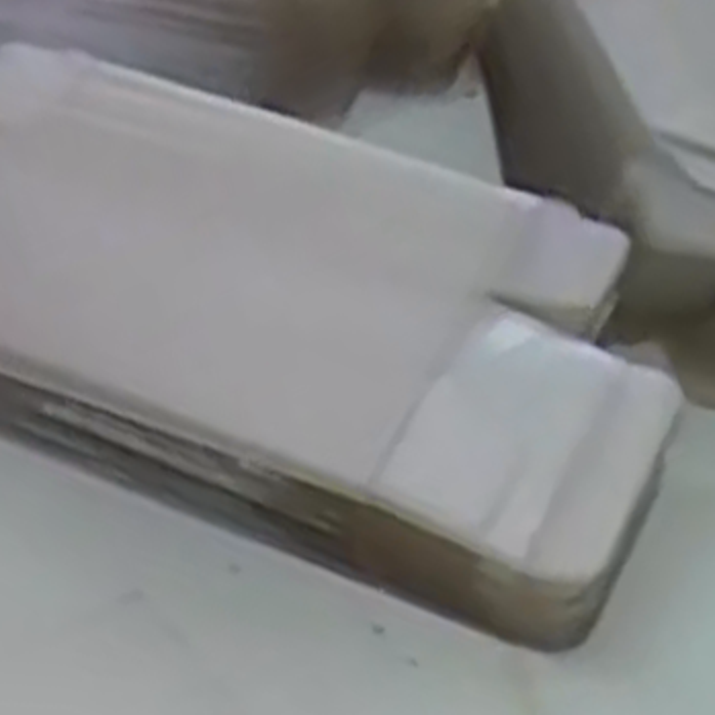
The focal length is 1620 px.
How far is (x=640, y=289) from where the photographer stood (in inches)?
14.27

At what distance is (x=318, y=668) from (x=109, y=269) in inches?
3.73

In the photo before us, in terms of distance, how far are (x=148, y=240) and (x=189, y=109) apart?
0.04 metres

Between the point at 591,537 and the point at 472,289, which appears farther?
the point at 472,289

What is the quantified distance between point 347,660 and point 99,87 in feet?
0.50

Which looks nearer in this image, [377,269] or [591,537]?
[591,537]

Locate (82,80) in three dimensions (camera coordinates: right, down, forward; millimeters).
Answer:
(-66, -66, 383)

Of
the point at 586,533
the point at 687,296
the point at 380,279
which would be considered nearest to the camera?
the point at 586,533

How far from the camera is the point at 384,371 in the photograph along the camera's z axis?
1.043 ft

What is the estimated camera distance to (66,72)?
1.261ft

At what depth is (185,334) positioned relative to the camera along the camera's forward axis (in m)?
0.33

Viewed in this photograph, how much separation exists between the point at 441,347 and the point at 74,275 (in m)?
0.08

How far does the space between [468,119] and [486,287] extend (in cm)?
15.6

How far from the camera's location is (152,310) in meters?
0.33

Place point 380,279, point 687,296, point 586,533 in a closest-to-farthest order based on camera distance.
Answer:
point 586,533, point 380,279, point 687,296

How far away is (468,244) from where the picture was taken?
0.34m

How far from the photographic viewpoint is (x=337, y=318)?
0.33 meters

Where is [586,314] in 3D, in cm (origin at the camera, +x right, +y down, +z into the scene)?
(4.7, -0.9, 33.8)

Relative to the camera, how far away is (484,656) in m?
0.32

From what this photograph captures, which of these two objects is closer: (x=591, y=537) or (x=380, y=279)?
(x=591, y=537)

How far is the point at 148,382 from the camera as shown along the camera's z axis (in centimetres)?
31.9

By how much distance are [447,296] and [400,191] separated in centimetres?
3.1

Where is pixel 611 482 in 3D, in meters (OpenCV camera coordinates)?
(0.048, 0.023, 0.308)
